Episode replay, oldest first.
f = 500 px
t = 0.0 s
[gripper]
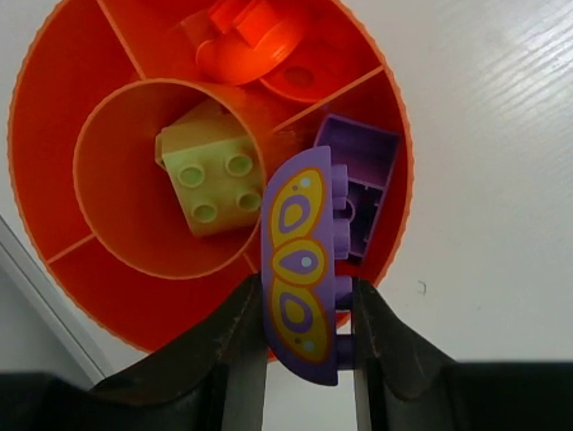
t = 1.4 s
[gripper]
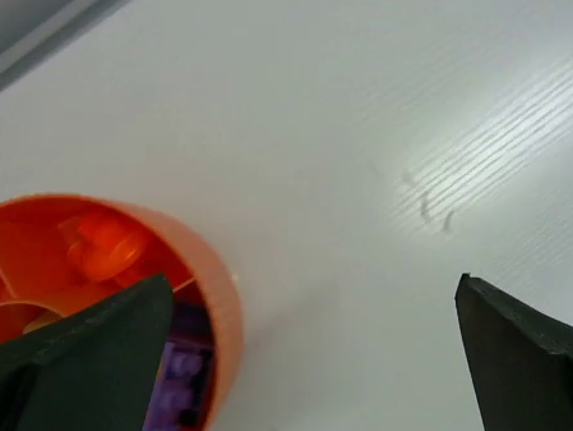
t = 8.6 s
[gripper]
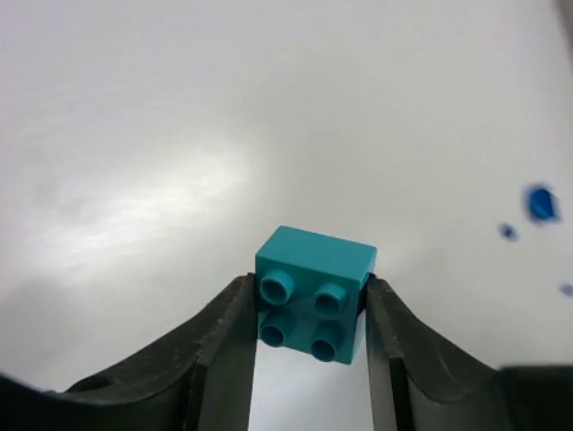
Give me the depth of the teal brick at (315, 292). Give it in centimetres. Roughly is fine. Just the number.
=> 14
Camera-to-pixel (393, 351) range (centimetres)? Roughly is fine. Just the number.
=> 9
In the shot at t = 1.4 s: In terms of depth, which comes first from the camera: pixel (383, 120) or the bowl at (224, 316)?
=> bowl at (224, 316)
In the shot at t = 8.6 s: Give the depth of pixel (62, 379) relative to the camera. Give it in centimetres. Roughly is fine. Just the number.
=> 30
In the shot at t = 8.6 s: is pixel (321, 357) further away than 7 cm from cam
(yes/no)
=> yes
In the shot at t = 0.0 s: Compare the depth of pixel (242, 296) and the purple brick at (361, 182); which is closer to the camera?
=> pixel (242, 296)
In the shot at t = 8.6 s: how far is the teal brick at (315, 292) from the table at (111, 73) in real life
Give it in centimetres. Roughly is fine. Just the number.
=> 26
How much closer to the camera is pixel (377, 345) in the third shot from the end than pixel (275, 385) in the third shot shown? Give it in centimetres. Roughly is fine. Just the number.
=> 28
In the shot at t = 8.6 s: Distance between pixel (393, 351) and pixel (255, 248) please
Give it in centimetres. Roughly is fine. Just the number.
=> 29
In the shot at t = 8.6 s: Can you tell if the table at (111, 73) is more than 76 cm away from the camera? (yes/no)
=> no
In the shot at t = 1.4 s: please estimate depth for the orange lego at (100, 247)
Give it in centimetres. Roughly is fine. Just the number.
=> 25
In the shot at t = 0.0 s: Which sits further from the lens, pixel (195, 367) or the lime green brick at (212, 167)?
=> lime green brick at (212, 167)
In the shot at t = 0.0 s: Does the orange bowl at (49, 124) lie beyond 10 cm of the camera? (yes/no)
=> yes
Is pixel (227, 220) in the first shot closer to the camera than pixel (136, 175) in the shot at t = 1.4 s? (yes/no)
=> yes
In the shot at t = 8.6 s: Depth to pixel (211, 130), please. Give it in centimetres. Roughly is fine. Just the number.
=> 37
